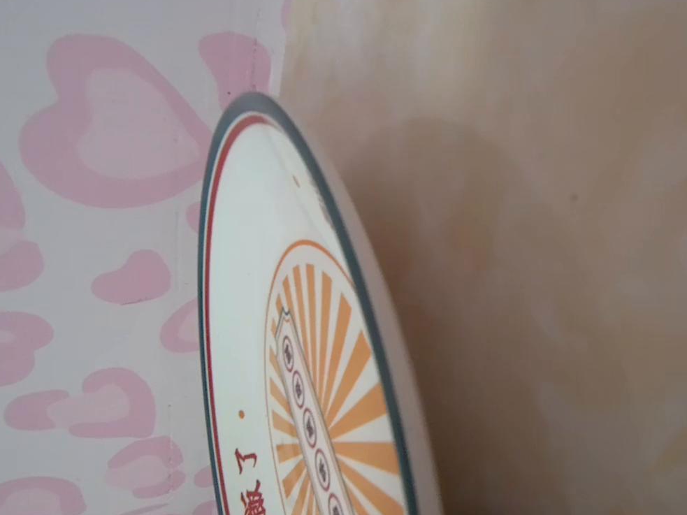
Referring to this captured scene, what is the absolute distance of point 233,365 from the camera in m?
0.21

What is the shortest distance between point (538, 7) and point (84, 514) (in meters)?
0.45

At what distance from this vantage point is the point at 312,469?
0.528ft

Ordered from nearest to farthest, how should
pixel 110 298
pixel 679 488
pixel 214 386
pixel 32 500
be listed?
1. pixel 679 488
2. pixel 214 386
3. pixel 110 298
4. pixel 32 500

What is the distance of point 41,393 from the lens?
310 millimetres

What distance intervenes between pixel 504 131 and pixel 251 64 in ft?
0.58

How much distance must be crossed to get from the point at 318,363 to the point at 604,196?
0.10m

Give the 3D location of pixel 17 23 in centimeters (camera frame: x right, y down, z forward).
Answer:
(-11.4, -7.9, 20.4)

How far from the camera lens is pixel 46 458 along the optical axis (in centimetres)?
34.3

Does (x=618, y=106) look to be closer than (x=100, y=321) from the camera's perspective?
Yes

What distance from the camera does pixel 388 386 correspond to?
69 millimetres

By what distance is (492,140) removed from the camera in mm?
82

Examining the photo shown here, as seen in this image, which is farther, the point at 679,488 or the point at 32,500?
the point at 32,500

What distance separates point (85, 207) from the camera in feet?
0.83

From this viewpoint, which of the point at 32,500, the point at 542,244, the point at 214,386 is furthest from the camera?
the point at 32,500

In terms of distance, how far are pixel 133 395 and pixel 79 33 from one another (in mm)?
208

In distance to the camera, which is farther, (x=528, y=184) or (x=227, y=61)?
(x=227, y=61)

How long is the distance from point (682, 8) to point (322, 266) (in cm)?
10.2

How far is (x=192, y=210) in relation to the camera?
0.27 m

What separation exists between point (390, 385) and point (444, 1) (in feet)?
0.24

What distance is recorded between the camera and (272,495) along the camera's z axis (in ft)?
0.64

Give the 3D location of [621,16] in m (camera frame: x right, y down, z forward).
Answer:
(0.037, -0.030, 0.059)

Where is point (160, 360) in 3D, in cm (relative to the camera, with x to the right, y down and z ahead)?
(-11.1, 6.3, 32.3)
